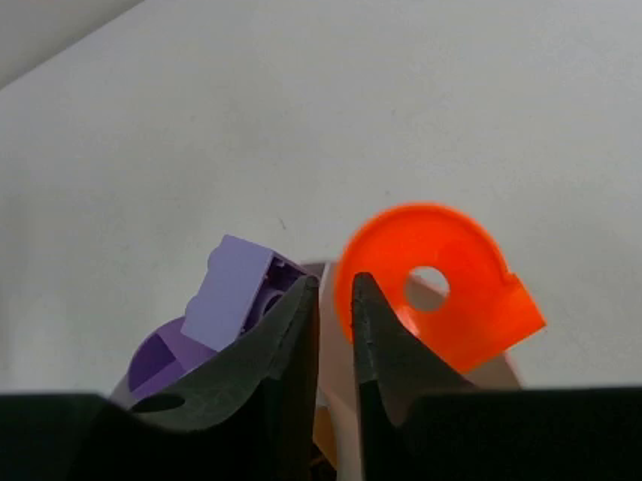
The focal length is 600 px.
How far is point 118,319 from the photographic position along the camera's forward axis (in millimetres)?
362

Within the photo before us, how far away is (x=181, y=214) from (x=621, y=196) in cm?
26.3

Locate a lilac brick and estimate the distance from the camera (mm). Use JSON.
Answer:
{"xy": [242, 290], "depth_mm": 170}

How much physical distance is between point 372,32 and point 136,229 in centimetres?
21.7

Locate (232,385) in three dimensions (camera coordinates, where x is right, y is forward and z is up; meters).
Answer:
(-0.012, 0.082, -0.020)

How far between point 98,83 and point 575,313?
0.465m

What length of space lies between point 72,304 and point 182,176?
0.108 m

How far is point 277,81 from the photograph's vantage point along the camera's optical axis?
1.433 feet

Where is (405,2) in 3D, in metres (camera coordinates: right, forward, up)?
(0.063, 0.432, 0.178)

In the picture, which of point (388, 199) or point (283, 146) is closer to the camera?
point (388, 199)

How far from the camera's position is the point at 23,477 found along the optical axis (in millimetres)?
33

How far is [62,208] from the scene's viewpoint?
45.3 cm

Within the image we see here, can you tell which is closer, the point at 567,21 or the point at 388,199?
the point at 388,199

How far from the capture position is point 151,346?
0.673 feet

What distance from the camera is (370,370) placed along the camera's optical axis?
0.087 m

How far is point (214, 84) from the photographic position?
0.467 meters

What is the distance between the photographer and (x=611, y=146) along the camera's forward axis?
11.40 inches

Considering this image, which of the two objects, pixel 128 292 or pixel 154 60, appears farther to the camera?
pixel 154 60
